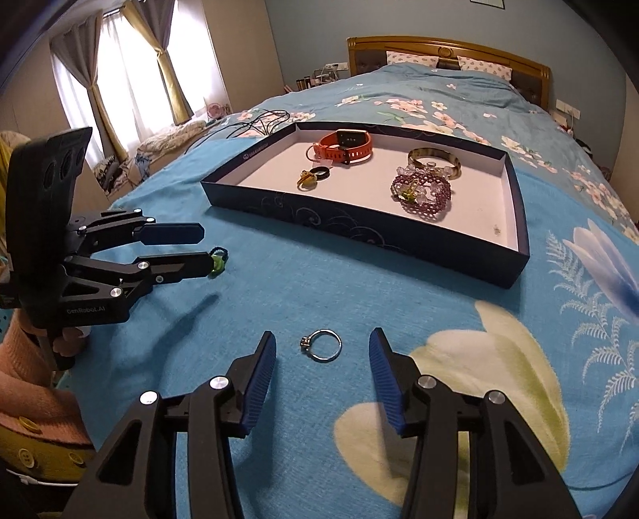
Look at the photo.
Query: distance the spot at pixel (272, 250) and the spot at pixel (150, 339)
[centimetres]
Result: roughly 11.8 cm
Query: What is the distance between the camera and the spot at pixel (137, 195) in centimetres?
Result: roughly 33.3 cm
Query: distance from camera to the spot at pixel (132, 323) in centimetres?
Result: roughly 15.8 cm
